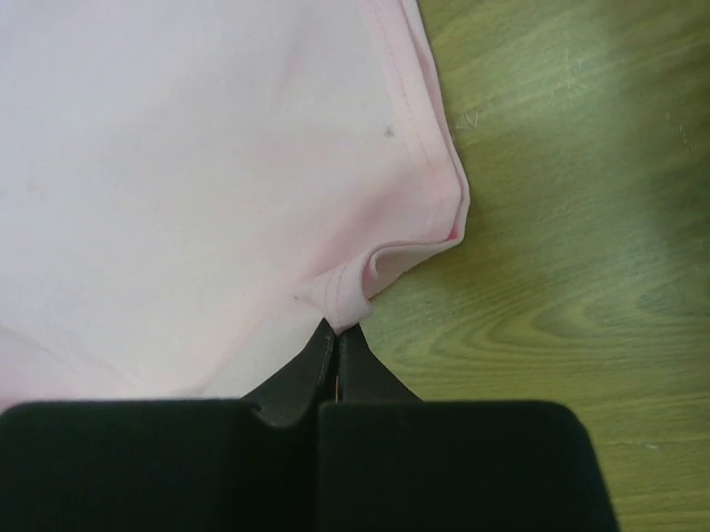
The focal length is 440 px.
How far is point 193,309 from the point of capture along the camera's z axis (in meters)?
0.241

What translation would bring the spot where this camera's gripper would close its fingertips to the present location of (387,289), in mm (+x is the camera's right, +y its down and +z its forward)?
(20, -10, 56)

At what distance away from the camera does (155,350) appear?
0.844ft

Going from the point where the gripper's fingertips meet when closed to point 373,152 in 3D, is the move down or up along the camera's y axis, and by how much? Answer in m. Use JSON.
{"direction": "up", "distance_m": 0.070}

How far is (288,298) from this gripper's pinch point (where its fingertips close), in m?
0.077

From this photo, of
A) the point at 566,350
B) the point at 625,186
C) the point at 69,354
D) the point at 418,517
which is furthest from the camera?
the point at 69,354

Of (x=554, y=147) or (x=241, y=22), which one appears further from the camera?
(x=241, y=22)

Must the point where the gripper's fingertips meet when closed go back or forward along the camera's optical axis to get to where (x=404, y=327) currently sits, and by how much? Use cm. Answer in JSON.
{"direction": "forward", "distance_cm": 5.8}

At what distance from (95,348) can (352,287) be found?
0.678ft

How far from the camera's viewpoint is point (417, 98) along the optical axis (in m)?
0.178

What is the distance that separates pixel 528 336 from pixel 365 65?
0.445 feet

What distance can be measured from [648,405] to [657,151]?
4.17 inches

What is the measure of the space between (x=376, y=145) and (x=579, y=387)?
5.46 inches

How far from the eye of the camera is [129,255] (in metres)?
0.244

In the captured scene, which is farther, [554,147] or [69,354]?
[69,354]

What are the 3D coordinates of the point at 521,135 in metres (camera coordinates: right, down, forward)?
(0.065, -0.052, 0.171)

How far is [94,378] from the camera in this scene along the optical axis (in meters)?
0.279

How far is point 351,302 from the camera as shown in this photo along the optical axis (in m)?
0.149

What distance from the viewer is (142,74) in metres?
0.212

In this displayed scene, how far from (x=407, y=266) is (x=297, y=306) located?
0.203ft

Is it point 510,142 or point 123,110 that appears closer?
point 510,142

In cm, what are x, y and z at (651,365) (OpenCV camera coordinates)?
(12.3, 4.0, 18.0)

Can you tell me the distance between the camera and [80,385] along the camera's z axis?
0.935 feet

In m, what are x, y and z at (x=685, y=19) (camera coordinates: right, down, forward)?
(0.111, -0.085, 0.147)

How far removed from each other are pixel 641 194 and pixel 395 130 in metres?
0.099

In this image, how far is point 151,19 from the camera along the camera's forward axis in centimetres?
20.2

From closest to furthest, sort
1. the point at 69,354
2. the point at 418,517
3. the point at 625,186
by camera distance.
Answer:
1. the point at 418,517
2. the point at 625,186
3. the point at 69,354
